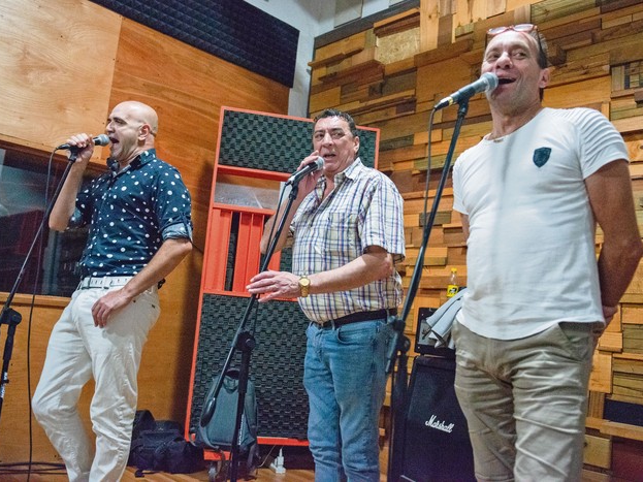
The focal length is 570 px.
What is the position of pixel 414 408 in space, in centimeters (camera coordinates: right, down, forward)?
(42, 76, 255)

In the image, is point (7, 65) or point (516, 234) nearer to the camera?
point (516, 234)

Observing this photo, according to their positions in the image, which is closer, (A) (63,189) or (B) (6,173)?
(A) (63,189)

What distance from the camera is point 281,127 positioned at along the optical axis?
363 cm

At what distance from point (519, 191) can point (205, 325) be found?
244cm

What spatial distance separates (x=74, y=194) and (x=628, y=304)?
2.61 meters

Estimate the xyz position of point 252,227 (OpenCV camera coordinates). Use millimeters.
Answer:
(-432, -84, 3551)

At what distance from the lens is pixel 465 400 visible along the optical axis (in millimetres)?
1314

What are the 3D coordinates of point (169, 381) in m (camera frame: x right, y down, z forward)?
(-0.99, 0.92, 3.73)

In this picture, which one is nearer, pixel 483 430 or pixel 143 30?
pixel 483 430

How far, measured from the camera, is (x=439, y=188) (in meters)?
1.28

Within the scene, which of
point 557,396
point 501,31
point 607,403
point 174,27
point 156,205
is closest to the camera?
point 557,396

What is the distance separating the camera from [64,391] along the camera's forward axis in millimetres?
2106

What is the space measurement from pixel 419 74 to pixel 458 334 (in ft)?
9.46

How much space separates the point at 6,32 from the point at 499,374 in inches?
131

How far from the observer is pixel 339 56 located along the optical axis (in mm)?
4416

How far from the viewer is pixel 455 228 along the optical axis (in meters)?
3.45

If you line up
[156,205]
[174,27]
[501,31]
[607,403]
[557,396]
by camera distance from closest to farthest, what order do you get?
[557,396] → [501,31] → [156,205] → [607,403] → [174,27]

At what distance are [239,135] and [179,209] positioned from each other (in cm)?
152

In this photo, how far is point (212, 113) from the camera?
4107mm

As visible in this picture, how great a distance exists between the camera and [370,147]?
11.9 ft

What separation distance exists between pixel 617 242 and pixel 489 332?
0.34 metres

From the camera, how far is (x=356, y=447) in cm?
164
